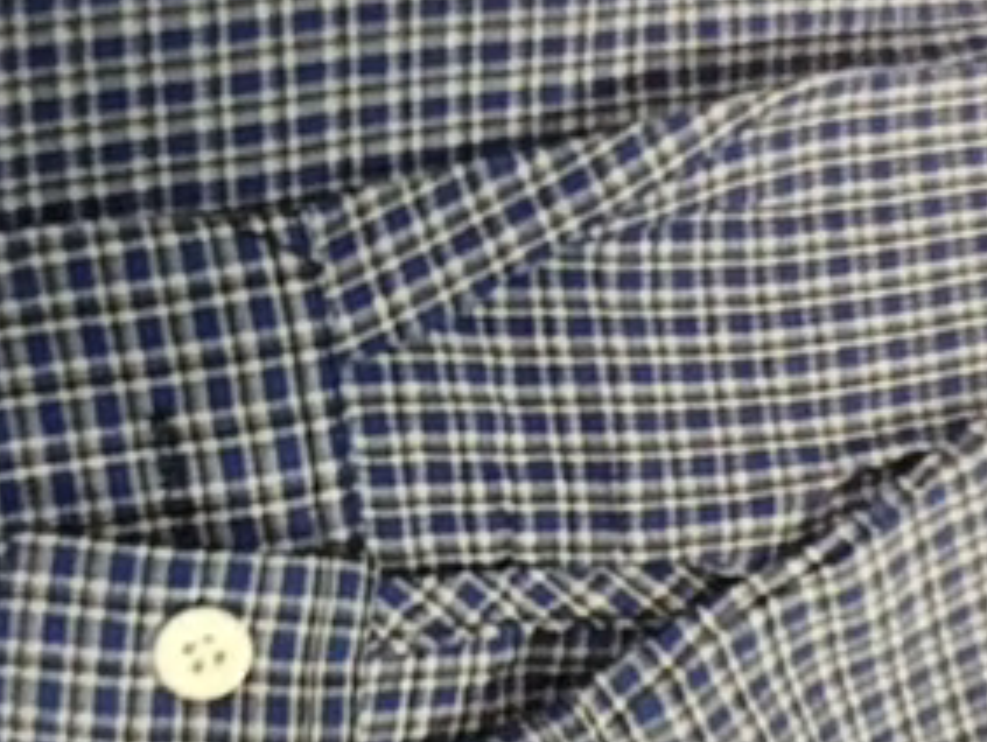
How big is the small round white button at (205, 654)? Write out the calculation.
Real size ≈ 1.4 cm
Opposite edges: (148, 654), (253, 654)
Size in the image = 253 - 148 = 105 px
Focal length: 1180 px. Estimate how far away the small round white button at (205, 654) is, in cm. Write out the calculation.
Distance from the camera = focal length · real size / size in the image = 1180 · 1.4 / 105 = 15.7 cm
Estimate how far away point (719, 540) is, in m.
0.163
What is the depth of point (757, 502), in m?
0.165
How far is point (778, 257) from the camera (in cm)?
17.2
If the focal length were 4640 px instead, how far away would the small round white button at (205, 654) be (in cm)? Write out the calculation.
Distance from the camera = focal length · real size / size in the image = 4640 · 1.4 / 105 = 61.9 cm
